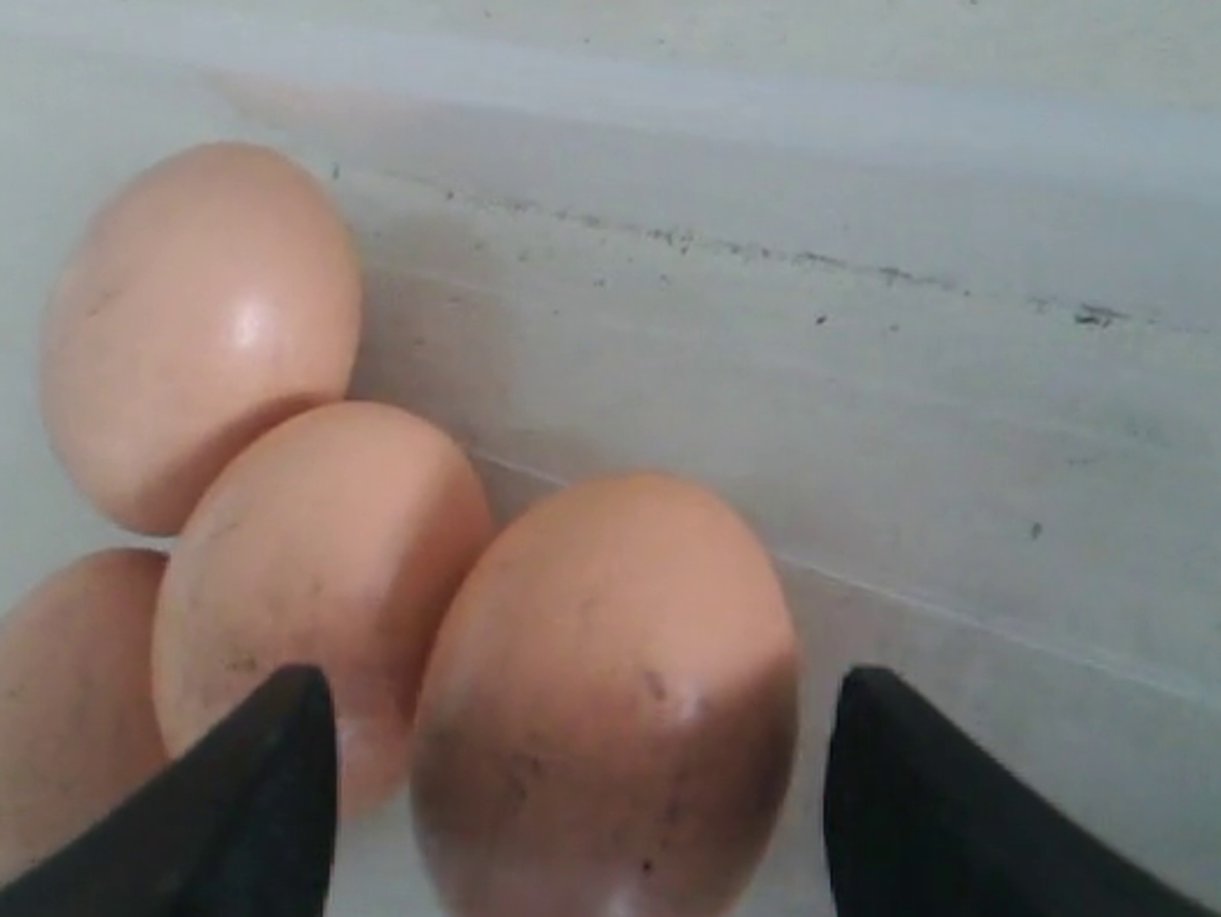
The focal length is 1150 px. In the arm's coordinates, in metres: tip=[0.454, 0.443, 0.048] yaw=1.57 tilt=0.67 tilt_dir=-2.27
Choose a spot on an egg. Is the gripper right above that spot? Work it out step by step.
Egg: at (609, 726)
Spot straight below the gripper: (586, 746)
Gap right in the picture ≈ 0.006 m
Gap up in the picture ≈ 0.003 m
Picture right, in the arm's axes = (cos(yaw), sin(yaw)) = (cos(1.57), sin(1.57)) = (0.001, 1.000)
Picture up, in the arm's axes = (-sin(yaw), cos(yaw)) = (-1.000, 0.001)
Move = gap right * picture right + gap up * picture up = 0.006 * (0.001, 1.000) + 0.003 * (-1.000, 0.001) = (-0.003, 0.006) m
New position = tip + move = (0.454, 0.443) + (-0.003, 0.006) = (0.451, 0.449) m
Length of the move = sqrt((-0.003)^2 + 0.006^2) = 0.007 m
Lined up (within 0.02 m)? 0.007 < 0.02, so yes
